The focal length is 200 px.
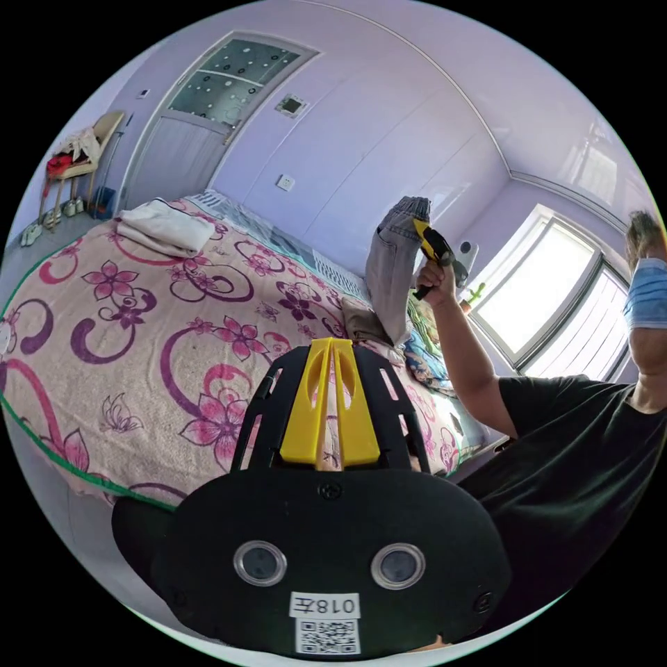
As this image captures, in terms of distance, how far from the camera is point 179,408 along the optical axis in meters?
0.24

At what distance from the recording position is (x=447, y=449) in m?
0.73

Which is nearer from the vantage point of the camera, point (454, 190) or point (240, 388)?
point (240, 388)

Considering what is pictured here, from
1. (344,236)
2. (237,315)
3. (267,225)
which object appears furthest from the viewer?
(344,236)

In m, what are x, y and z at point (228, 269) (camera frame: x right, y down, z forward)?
(-0.374, -0.244, 0.601)

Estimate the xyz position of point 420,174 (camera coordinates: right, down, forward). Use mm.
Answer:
(768, -1474, 1283)

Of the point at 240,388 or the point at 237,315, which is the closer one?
the point at 240,388

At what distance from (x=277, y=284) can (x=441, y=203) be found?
6.142ft

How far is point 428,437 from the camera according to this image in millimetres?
688

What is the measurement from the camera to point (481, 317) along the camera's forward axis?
59.29 inches

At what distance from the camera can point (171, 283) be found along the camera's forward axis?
1.272ft

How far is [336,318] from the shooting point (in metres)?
0.91

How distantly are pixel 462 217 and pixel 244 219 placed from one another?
2.13 metres

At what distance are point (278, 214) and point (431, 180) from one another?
1.43m

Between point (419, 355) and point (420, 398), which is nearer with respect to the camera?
point (420, 398)

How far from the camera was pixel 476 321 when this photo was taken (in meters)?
1.53

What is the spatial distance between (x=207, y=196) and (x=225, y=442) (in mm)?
1441

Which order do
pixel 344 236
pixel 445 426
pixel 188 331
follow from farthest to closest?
pixel 344 236, pixel 445 426, pixel 188 331

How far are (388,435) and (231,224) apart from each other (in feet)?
3.90

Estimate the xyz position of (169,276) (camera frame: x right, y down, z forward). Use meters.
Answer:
(-0.443, -0.167, 0.392)

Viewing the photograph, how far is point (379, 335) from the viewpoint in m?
0.91

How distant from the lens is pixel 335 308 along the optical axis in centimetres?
97.8

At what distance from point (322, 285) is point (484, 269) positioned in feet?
5.37
